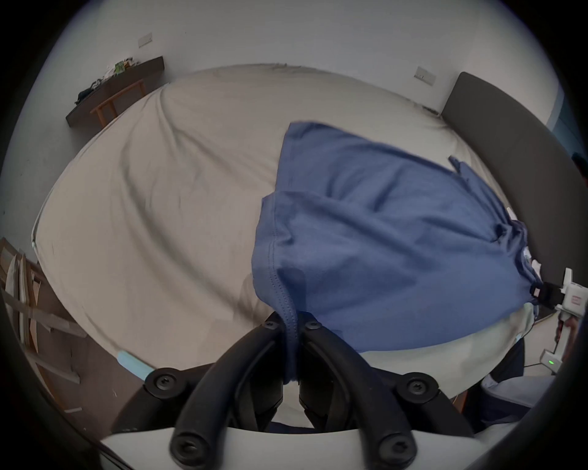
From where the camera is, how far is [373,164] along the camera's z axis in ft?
0.906

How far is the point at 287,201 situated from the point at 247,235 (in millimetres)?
64

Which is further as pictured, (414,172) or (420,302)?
(414,172)

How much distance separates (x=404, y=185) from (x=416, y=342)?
251 mm

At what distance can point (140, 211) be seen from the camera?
0.180 meters

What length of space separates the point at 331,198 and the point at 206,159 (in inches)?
7.88

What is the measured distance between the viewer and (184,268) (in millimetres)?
162

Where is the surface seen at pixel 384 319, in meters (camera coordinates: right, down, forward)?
(0.094, 0.087, 0.153)

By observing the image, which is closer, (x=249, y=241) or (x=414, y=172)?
(x=249, y=241)

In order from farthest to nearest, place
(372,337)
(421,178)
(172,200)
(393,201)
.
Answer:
(421,178) → (393,201) → (172,200) → (372,337)

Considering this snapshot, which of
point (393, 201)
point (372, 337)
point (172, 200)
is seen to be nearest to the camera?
point (372, 337)

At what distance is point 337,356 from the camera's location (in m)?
0.060

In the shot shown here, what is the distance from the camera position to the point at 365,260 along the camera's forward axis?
0.175 m

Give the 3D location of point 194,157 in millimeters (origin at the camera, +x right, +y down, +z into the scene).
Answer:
(-164, -129, 237)

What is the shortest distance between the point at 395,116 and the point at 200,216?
27.37 inches

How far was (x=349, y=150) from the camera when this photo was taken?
286mm

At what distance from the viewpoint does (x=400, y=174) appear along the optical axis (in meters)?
0.277

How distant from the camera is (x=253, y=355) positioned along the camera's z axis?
61 mm

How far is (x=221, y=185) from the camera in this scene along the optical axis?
213 millimetres

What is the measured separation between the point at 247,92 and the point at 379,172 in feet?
1.566

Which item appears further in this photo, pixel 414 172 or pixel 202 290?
pixel 414 172

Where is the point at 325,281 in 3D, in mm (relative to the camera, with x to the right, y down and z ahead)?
(30, 43, 161)
